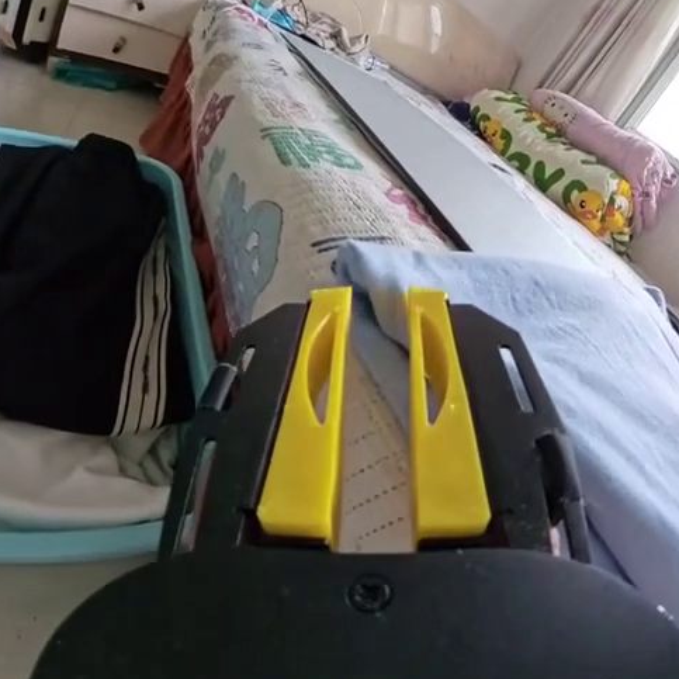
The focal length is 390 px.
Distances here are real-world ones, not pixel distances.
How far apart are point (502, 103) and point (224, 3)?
1.82m

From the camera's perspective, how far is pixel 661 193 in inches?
71.97

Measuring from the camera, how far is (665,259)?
196.7 cm

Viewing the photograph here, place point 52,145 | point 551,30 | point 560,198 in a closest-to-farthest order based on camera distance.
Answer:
point 52,145, point 560,198, point 551,30

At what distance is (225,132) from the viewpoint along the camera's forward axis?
21.36 inches

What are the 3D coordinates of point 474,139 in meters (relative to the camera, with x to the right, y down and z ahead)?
(0.708, -1.047, 1.824)

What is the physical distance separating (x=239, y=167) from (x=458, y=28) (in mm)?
3083

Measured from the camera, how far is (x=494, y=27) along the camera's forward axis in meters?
2.44

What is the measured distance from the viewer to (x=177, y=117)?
3.304 feet

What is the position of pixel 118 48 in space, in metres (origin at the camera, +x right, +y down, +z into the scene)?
(-1.088, -1.305, 1.369)

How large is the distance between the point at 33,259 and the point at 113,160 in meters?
0.28

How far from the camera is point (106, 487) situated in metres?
0.36

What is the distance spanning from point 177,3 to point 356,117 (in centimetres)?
149.3

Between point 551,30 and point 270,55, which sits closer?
point 270,55

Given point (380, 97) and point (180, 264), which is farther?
point (380, 97)

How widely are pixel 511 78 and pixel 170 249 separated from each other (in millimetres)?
3634

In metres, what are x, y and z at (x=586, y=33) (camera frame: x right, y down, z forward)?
(1.941, -2.385, 2.093)

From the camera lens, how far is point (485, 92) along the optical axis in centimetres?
221.3

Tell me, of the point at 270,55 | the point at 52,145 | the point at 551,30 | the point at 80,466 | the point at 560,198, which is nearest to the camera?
the point at 80,466

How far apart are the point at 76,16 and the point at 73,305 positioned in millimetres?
1810

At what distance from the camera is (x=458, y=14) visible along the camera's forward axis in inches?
89.78

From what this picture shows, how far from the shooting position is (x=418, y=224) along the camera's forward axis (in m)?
0.41

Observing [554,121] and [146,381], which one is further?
[554,121]
